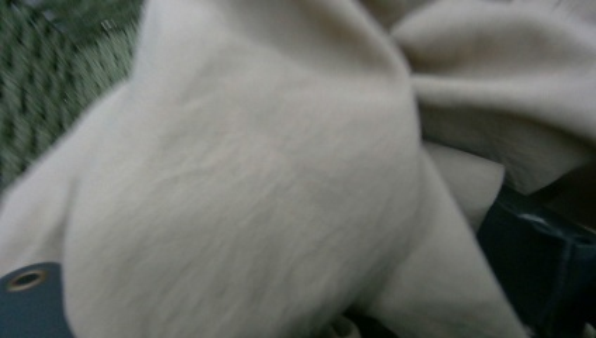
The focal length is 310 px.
the point at (96, 78) depth value: 22cm
range to the point at (55, 66): 21cm
depth of the point at (96, 71): 22cm
measured depth of the point at (73, 42): 23cm
the point at (52, 38) z distance from camera: 21cm
viewer distance to the point at (79, 73): 22cm
